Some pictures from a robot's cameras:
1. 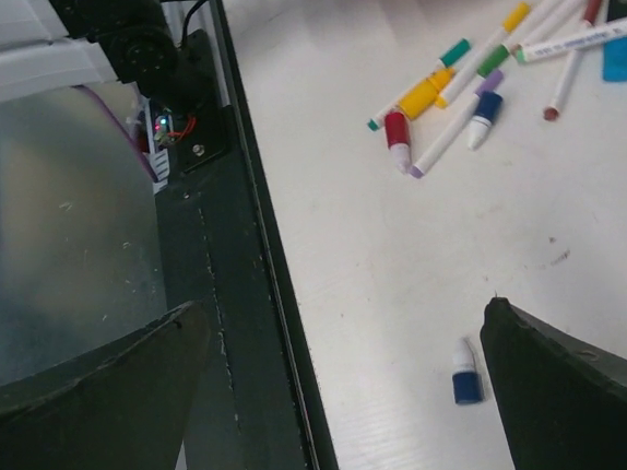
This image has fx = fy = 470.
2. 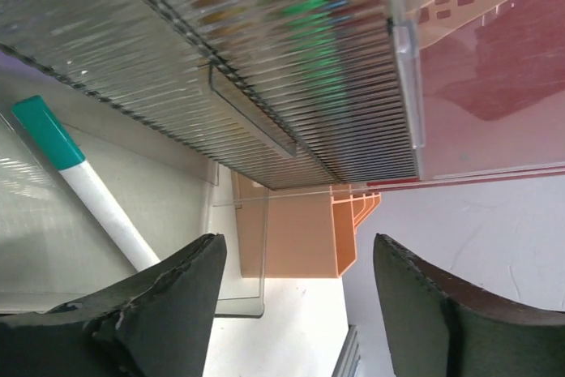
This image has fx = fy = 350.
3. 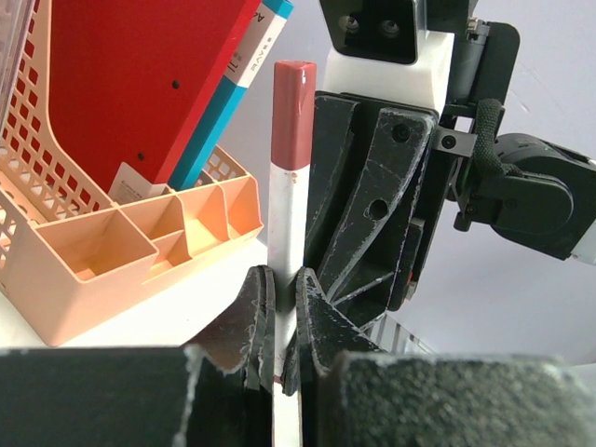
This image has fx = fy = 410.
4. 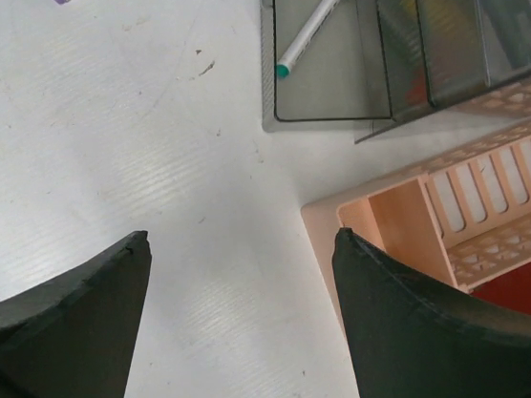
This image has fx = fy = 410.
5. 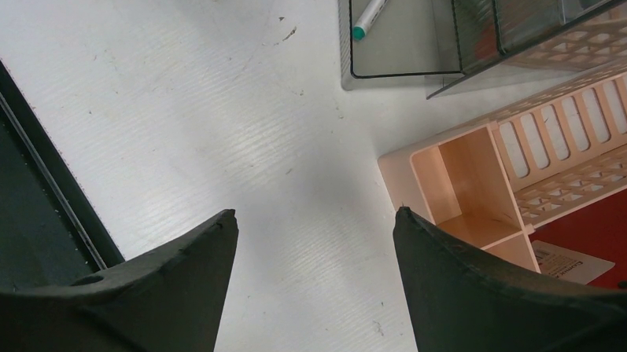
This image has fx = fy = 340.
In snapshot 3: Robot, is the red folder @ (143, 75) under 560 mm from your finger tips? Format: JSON {"result": true}
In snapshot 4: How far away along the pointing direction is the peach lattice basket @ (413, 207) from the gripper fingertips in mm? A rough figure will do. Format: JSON {"result_mm": 96}
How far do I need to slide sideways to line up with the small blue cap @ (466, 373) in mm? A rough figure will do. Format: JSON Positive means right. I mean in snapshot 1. {"right_mm": 92}
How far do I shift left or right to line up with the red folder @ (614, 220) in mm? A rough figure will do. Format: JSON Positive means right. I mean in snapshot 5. {"right_mm": 259}
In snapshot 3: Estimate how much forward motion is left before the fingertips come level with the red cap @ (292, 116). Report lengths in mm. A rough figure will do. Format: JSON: {"result_mm": 12}
